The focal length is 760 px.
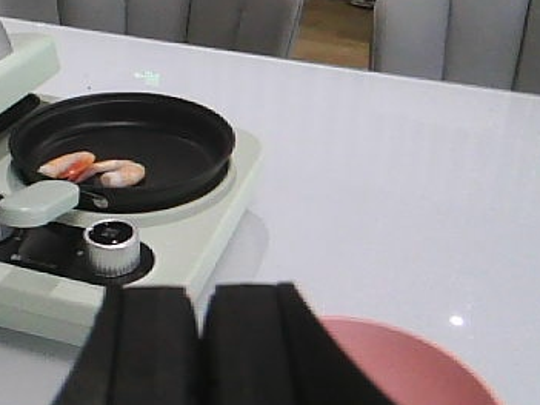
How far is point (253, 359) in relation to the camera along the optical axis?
0.312ft

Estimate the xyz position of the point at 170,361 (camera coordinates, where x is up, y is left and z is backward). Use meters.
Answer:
(-0.019, 0.012, -0.093)

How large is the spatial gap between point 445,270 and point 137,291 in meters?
0.493

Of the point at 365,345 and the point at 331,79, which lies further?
the point at 331,79

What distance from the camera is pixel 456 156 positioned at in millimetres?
744

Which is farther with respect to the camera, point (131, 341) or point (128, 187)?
point (128, 187)

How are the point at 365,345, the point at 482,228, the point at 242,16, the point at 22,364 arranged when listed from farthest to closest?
the point at 242,16 > the point at 482,228 > the point at 22,364 > the point at 365,345

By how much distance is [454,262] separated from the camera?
58.7 centimetres

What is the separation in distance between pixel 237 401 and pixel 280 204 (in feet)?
1.802

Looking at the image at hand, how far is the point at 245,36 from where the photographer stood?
1361mm

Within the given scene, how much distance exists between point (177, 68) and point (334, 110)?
20.6 centimetres

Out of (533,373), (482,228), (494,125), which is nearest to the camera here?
(533,373)

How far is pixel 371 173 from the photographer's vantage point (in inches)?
27.58

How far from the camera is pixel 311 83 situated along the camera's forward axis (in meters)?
0.879

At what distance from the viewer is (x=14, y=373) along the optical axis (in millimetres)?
439

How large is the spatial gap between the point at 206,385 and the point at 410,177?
0.620 meters

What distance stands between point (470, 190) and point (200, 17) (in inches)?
34.27

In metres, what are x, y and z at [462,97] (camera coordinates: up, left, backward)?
(0.118, -0.214, -0.875)

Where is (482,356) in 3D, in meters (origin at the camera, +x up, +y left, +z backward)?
(-0.094, -0.129, -0.499)

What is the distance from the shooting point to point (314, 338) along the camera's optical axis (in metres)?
0.097

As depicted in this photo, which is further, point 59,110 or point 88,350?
point 59,110

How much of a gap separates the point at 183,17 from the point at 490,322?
106.4cm

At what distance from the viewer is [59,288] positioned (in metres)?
0.415
